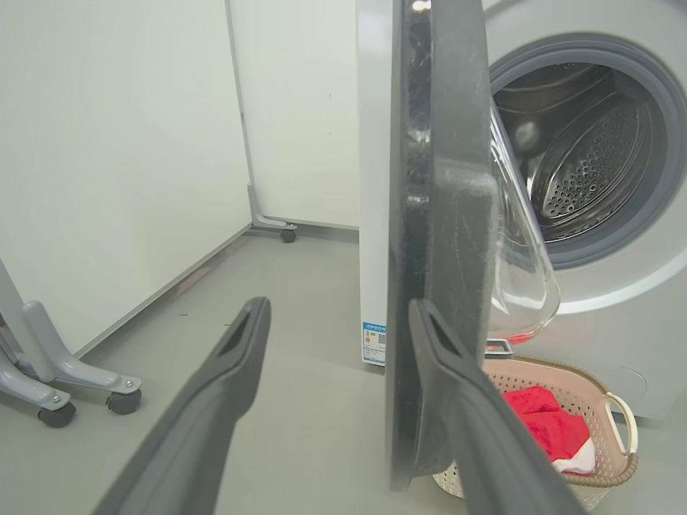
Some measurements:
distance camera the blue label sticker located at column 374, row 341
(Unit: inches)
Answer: ~27.7 in
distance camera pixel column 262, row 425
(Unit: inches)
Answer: ~23.0 in
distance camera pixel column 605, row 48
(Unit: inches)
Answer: ~16.2 in
